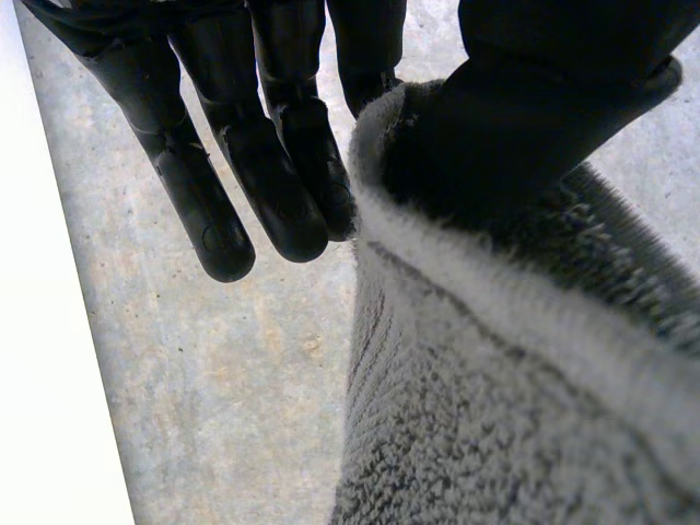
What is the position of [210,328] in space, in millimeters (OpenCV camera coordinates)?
(-220, 98, 672)

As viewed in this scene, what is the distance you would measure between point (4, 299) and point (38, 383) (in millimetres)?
109

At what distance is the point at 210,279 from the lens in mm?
687

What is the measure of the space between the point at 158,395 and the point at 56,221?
31.6 centimetres

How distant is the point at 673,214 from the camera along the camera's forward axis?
71.8cm

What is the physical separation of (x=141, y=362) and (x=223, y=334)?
0.132 m

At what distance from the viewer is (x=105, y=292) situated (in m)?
0.679

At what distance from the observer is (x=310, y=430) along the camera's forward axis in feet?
2.119

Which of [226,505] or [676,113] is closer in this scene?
[226,505]

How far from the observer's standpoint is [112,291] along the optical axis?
0.680 meters

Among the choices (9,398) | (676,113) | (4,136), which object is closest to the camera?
(9,398)

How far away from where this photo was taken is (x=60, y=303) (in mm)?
615

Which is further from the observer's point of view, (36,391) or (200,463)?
(200,463)

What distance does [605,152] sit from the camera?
740 millimetres

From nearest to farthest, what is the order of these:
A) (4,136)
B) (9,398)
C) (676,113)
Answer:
(9,398) < (4,136) < (676,113)

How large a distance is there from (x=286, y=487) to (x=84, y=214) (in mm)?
541

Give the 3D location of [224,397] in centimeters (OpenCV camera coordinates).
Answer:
(-19.3, 20.1, 65.3)

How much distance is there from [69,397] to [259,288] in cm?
29.5

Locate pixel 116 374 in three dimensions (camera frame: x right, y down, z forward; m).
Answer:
(-0.361, 0.167, 0.657)

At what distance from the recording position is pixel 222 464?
0.635 meters

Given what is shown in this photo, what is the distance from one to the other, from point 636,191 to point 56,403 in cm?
92.8

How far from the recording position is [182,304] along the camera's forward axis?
0.679m

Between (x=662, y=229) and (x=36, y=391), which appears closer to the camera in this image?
(x=36, y=391)
